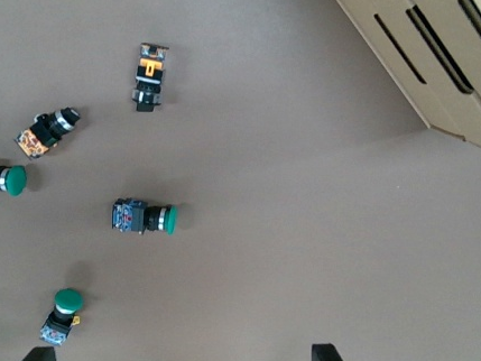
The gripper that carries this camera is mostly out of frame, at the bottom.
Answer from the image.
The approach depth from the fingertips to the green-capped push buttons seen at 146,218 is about 0.389m.
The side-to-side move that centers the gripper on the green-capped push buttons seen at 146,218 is 0.071m left.
